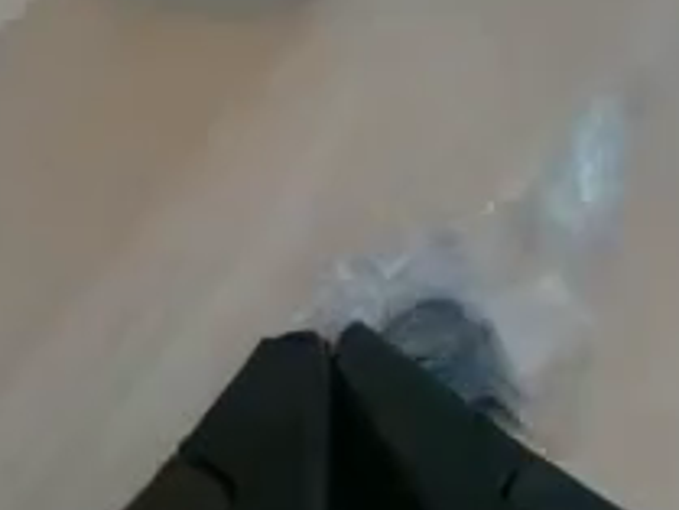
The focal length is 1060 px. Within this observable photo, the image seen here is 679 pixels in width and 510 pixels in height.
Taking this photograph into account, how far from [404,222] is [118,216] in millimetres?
60

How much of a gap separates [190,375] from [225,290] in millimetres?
18

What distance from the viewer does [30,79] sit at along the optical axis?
19.5 cm

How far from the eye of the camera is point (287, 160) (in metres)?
0.210

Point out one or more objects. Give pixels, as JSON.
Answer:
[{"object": "clear wrap", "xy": [420, 323]}]

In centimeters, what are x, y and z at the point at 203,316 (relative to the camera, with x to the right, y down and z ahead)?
(-2.5, 1.1, 18.9)

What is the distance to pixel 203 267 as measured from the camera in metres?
0.193

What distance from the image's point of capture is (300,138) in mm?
214

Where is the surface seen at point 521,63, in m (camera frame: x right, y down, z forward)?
(0.042, -0.045, 0.251)

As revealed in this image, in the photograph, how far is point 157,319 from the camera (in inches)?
7.26

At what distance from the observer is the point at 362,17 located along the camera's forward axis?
23.5 centimetres

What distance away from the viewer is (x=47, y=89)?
0.640ft

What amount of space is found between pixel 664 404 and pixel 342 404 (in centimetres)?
15.3

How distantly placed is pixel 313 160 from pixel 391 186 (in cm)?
1.8

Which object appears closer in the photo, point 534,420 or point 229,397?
point 229,397

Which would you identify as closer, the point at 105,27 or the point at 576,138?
the point at 105,27

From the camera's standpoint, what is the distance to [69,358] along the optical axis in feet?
0.574
